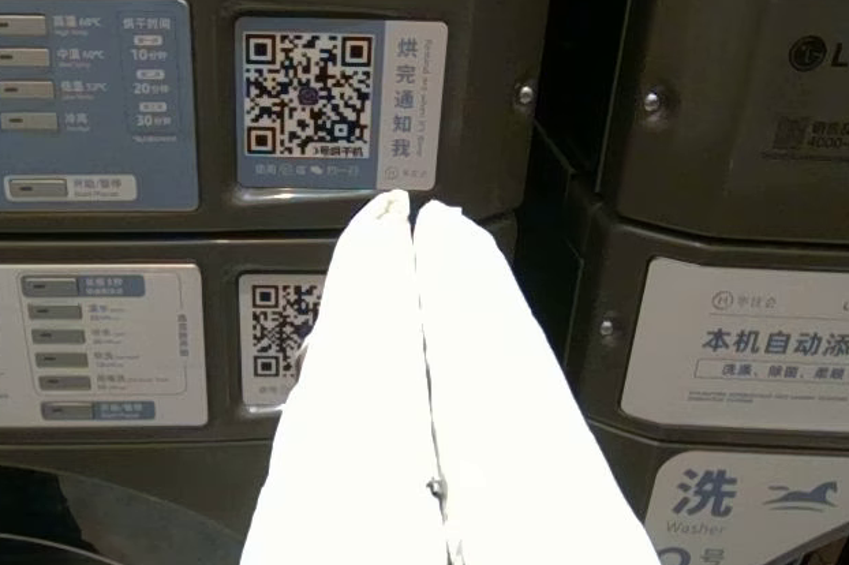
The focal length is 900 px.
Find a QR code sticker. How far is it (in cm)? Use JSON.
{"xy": [307, 70], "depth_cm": 42.9}
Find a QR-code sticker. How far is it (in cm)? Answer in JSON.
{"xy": [277, 298], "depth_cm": 48.8}
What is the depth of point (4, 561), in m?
0.593
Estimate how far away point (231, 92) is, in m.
0.430
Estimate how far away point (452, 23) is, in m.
0.425
